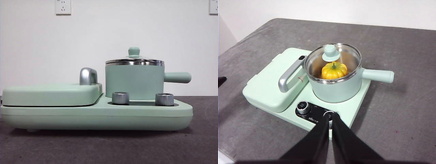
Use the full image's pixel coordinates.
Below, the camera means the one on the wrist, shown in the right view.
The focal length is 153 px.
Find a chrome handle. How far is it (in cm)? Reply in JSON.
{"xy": [288, 72], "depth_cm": 45.2}
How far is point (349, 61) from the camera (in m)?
0.452
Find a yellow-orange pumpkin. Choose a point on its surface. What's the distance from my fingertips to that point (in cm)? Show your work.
Where the fingertips would meet: pixel (330, 118), depth ≈ 12.3 cm
Yellow-orange pumpkin: pixel (333, 70), depth ≈ 45.5 cm
Forward = object depth − fingertip depth = 45.5 − 12.3 = 33.2 cm
Right of the fingertips ≈ 1.1 cm
Down from the fingertips ≈ -6.2 cm
Distance = √(forward² + right² + down²) = √(33.2² + 1.1² + (-6.2)²) = 33.8 cm
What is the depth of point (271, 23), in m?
1.047
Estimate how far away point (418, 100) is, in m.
0.461
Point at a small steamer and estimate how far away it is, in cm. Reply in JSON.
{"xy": [337, 87], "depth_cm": 38.7}
